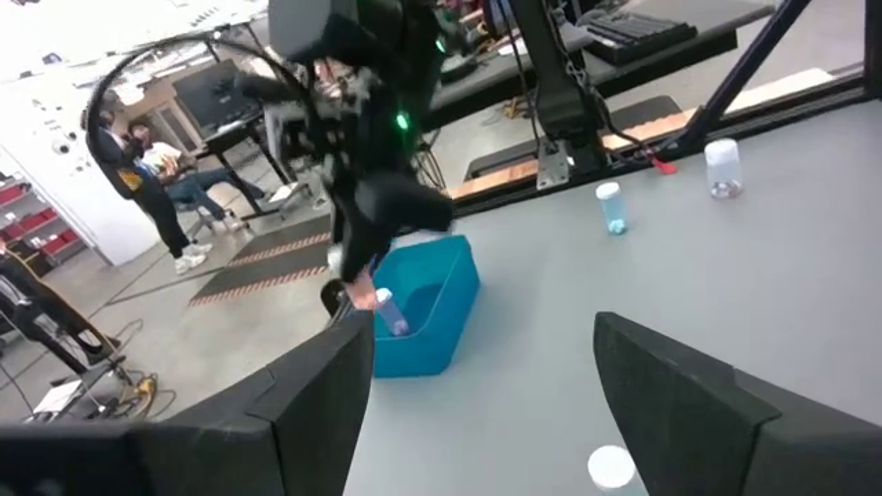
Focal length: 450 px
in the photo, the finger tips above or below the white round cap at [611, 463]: above
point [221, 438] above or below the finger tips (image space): below
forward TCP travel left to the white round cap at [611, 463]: 12.2 cm
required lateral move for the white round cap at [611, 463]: right
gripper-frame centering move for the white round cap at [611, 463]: right: 9.5 cm and down: 16.7 cm
